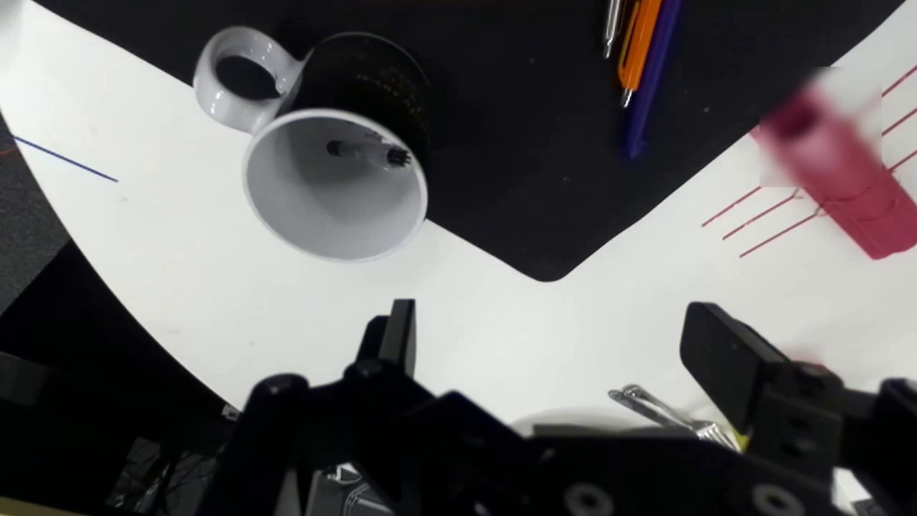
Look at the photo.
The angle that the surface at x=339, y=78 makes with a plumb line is 1°.
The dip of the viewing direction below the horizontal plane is 47°.
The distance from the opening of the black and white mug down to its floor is 9 cm.
